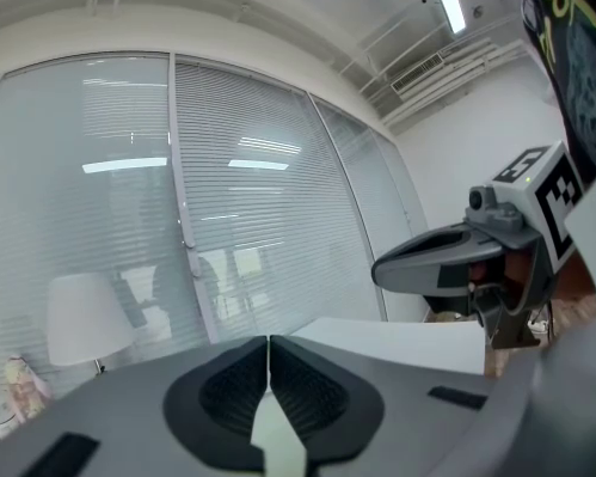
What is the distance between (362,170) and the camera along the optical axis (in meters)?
1.359

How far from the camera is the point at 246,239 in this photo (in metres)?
0.616

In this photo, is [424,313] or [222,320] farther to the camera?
[424,313]

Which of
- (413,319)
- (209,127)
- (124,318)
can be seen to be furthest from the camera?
(413,319)

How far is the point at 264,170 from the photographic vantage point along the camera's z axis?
2.433ft

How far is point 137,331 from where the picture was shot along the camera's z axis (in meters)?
0.332

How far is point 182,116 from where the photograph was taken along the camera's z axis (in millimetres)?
551

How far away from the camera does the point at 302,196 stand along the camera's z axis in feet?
2.783

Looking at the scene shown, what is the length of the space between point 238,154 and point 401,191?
1848 millimetres

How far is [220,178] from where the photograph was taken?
0.600 metres

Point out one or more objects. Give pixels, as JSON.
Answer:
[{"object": "sheet", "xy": [283, 453]}]

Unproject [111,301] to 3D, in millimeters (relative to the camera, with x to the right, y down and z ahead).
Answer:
(-363, 124, 230)

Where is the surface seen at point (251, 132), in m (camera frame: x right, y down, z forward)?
(-0.202, -0.498, 0.754)

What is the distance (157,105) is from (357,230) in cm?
117.7

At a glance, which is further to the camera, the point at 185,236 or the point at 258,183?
the point at 258,183

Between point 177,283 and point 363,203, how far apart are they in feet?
3.803

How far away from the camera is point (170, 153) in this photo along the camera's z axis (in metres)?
0.499

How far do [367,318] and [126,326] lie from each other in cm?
107.6
